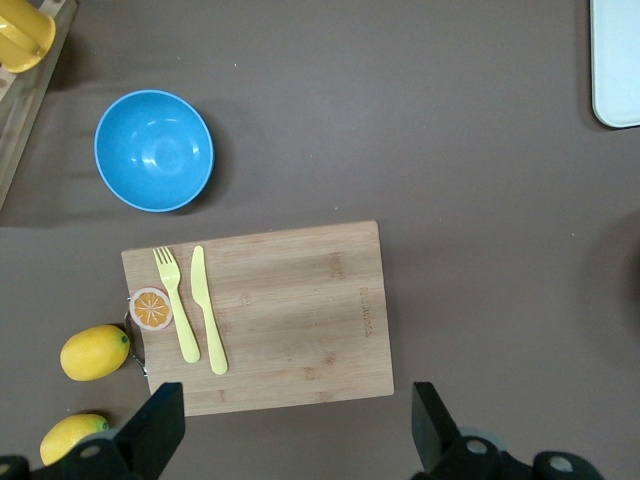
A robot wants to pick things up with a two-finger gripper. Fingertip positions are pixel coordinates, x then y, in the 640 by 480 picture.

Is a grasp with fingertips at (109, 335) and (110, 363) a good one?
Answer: No

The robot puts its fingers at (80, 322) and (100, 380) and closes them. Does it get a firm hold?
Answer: Yes

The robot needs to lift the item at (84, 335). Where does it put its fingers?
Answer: [[78, 323], [122, 374]]

